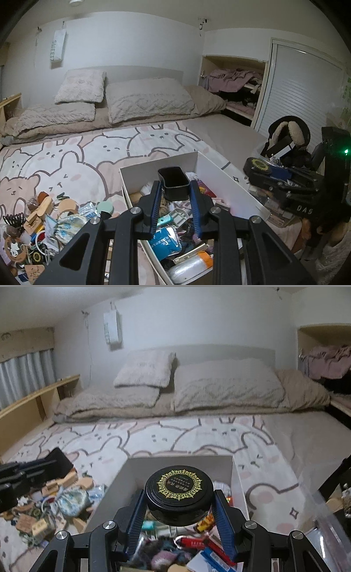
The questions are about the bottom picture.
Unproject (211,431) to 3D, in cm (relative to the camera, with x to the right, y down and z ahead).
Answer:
(15.5, 0.8, 71.4)

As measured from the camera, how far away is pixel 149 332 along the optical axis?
1147 millimetres

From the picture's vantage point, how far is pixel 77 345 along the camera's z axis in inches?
48.23

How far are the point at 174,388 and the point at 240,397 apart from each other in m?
0.452

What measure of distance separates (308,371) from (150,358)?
118.3 cm

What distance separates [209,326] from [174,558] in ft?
4.438

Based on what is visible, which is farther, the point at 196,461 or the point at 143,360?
the point at 143,360

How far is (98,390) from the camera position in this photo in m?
1.067

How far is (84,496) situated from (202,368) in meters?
0.960

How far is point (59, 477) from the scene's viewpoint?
5.47 inches

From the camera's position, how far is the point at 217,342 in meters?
1.126

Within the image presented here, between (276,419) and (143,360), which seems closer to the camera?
(276,419)

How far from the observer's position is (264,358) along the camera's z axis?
1.114 meters

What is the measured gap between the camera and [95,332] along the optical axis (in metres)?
1.167

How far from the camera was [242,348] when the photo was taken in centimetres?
111.2

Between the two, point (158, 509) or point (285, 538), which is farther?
point (158, 509)

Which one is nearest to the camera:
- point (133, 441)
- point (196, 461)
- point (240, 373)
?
point (196, 461)

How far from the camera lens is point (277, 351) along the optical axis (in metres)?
1.058

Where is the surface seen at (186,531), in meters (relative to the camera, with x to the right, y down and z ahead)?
(0.022, 0.204, 0.289)

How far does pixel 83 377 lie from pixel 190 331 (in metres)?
1.042

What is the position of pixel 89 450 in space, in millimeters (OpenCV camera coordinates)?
(-404, 85, 700)

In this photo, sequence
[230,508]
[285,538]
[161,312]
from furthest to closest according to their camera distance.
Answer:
[161,312]
[230,508]
[285,538]

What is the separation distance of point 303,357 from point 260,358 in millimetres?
387
